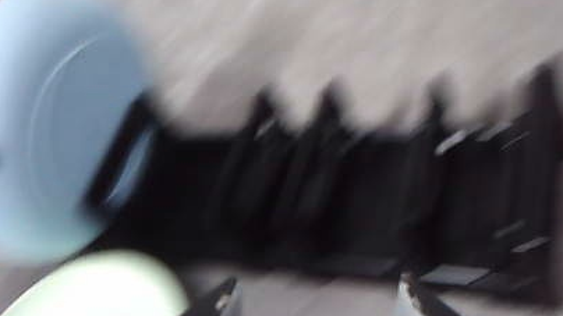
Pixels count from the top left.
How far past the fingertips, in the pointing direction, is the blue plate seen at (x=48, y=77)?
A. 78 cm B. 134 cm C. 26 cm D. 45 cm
C.
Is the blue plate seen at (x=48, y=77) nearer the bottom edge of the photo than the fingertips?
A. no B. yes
A.
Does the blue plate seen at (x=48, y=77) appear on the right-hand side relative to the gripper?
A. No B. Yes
A.
